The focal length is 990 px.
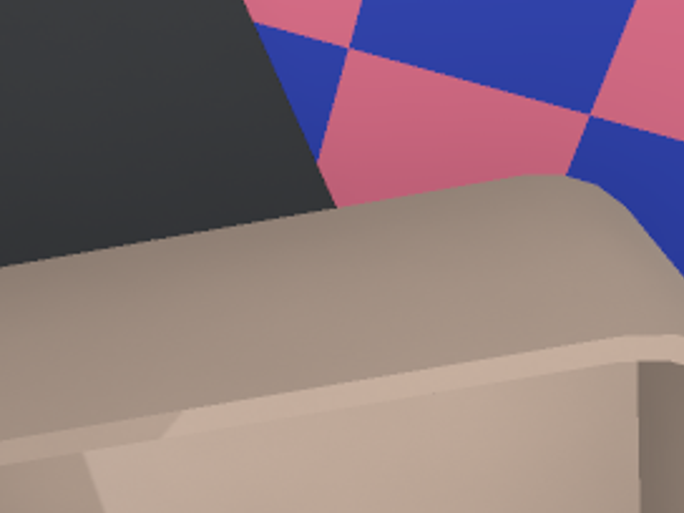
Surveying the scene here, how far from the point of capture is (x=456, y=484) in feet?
0.64

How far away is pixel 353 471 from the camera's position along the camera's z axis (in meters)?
0.19

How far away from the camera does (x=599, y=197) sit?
16.7 centimetres

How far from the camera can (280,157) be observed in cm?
16.9

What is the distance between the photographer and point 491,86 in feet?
0.55

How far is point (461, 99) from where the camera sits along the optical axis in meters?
0.17

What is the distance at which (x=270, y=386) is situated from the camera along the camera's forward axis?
122mm
